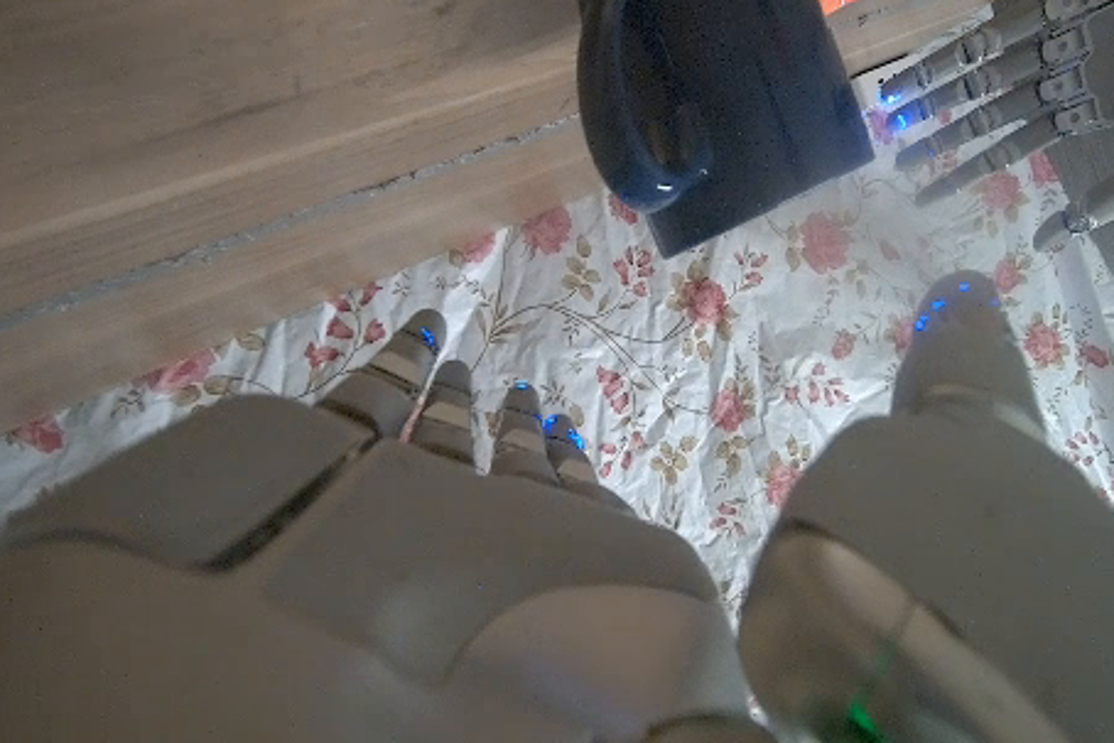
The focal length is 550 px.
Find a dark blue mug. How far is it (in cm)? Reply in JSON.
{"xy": [717, 106], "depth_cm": 16.7}
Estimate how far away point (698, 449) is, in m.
0.670
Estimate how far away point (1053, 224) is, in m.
0.364
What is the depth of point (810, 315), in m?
0.714
